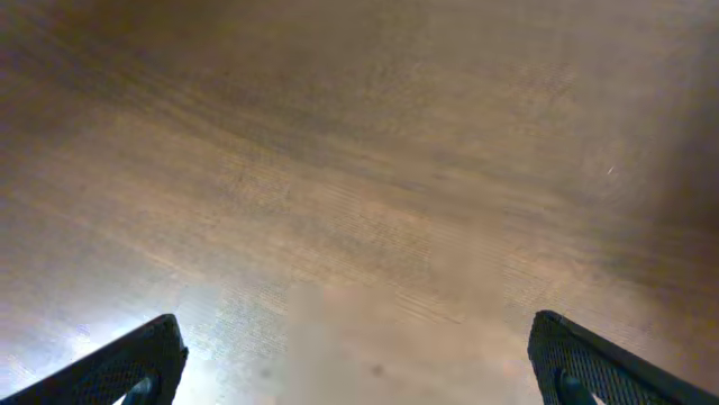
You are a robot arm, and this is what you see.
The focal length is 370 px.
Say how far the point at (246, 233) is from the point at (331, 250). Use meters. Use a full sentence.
A string stretched from the point at (246, 233) to the point at (331, 250) would measure 0.065 meters.
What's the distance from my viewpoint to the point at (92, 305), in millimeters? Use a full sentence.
The point at (92, 305) lies at roughly 275 millimeters from the camera.
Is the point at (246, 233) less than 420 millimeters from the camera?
Yes.
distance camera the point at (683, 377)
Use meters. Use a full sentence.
The z-distance from the camera to the point at (683, 377) is 0.201 meters.
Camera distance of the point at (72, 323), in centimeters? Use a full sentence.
The z-distance from the camera to the point at (72, 323) is 27.5 centimeters.
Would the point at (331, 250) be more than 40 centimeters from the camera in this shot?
No.
